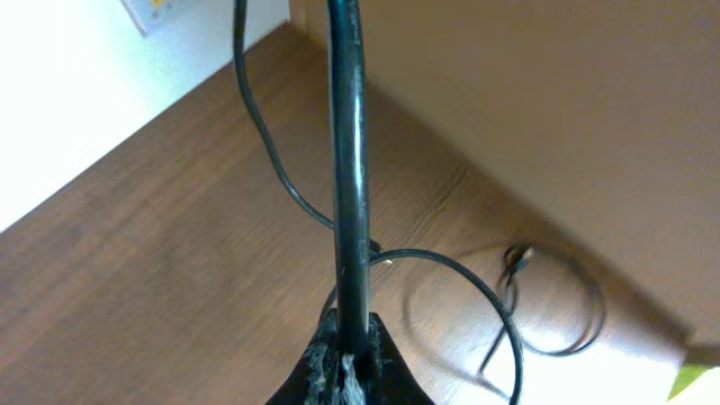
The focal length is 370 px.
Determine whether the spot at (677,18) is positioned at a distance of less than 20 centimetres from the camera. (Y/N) N
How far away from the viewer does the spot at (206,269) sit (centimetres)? Estimated at 48.7 centimetres.
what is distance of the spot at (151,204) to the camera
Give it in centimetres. Roughly 51.1 centimetres.
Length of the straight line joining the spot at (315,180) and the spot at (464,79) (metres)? That's roughly 0.252 metres.
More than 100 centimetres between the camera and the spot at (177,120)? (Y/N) N
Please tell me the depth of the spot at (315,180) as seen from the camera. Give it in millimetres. It's about 547 millimetres away.
